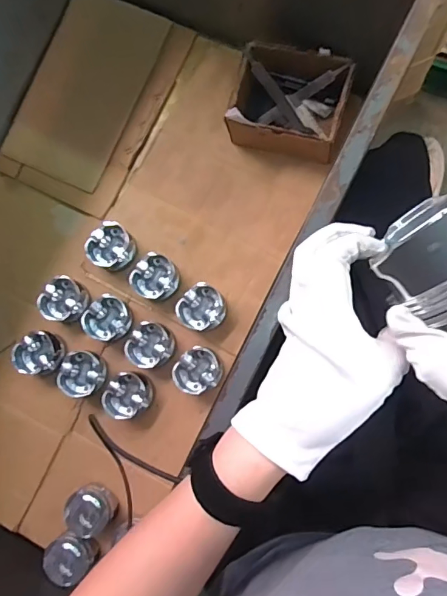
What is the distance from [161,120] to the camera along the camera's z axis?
923mm

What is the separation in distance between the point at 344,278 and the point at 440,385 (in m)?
0.082

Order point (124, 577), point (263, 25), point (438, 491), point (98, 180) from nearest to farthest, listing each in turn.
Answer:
1. point (124, 577)
2. point (438, 491)
3. point (263, 25)
4. point (98, 180)

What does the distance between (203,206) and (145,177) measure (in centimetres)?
13.3

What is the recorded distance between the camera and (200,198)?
894 mm

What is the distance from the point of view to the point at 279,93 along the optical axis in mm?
817

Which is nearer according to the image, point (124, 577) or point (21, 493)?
point (124, 577)

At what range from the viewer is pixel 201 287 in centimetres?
82.2

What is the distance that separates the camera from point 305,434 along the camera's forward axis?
0.259 metres

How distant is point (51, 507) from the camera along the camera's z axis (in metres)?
0.851

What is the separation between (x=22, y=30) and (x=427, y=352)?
3.173 feet

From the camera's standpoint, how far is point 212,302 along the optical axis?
0.841 m

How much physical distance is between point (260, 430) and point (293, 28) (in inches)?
30.25

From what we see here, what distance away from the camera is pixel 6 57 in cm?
88.6

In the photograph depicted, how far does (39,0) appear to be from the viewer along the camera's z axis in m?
0.891

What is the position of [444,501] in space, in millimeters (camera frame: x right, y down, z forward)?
(194, 178, 387)

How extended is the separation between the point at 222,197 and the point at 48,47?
0.476 meters

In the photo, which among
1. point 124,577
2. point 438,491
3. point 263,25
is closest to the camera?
point 124,577

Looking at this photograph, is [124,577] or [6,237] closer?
[124,577]

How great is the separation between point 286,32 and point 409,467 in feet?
2.464

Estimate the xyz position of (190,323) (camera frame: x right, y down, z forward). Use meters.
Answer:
(-0.060, 0.047, 0.825)

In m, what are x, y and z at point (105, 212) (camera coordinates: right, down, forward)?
(-0.234, -0.171, 0.917)
